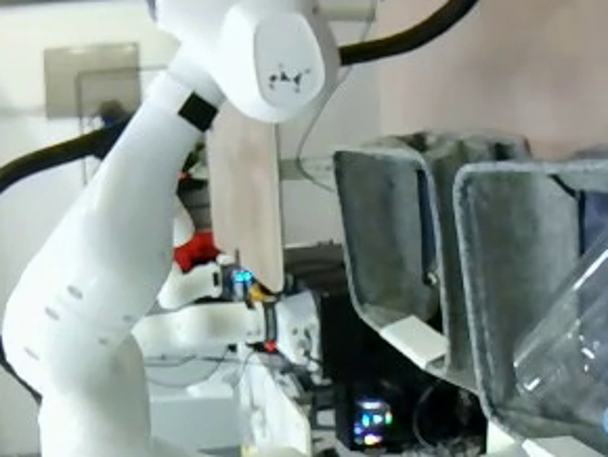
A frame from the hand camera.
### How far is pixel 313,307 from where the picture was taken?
186 centimeters

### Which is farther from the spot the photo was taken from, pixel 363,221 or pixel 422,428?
pixel 422,428

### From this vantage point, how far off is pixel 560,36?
59 centimeters

